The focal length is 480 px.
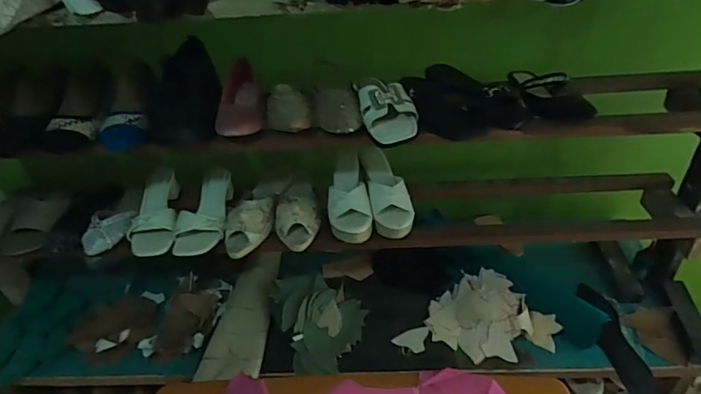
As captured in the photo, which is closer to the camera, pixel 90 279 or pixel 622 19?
pixel 622 19

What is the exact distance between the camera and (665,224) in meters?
1.03

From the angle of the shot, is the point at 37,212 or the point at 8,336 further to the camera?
the point at 8,336

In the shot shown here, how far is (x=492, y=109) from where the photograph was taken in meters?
0.83

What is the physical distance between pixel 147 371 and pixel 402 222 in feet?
2.08

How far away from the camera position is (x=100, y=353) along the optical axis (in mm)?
1029

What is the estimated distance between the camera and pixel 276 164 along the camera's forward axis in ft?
3.81

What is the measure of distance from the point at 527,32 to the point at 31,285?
131.4cm

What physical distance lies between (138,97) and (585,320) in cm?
96.8

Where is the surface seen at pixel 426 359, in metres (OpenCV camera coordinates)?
(0.162, 0.346, 1.017)

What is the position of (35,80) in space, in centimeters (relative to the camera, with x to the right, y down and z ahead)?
(-55.6, -20.6, 84.5)

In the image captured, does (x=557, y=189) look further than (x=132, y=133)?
Yes

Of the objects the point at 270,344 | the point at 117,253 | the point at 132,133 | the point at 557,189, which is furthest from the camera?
the point at 557,189

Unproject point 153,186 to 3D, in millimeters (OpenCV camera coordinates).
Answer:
(-413, -21, 1002)

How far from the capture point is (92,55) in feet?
3.03

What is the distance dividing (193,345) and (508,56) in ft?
3.04

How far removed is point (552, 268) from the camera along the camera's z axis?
3.901 feet

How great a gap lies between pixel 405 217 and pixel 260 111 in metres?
0.34

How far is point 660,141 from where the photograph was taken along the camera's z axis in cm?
103.6

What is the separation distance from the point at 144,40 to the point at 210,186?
31.8 centimetres

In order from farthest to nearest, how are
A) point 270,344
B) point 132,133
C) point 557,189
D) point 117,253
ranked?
point 557,189 → point 270,344 → point 117,253 → point 132,133

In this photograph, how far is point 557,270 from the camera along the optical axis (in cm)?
117.7

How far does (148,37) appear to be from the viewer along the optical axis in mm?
958
